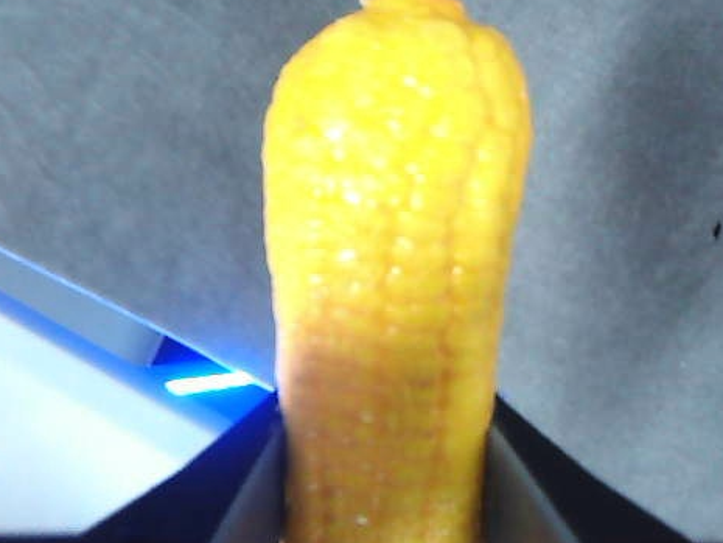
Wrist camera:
Query: What distance separates the surface at (661, 360) from the camera?
Result: 26.1 centimeters
Query: I need the actual distance from the surface at (661, 360) to the surface at (498, 123), not the on-screen one.
Result: 19.7 centimeters
Query: Which one is more distant from the lens: the surface at (498, 123) or the surface at (582, 259)?
Result: the surface at (582, 259)
Query: 4 centimeters: is the surface at (602, 515) farther than that from the camera? Reply YES or NO.
Result: YES
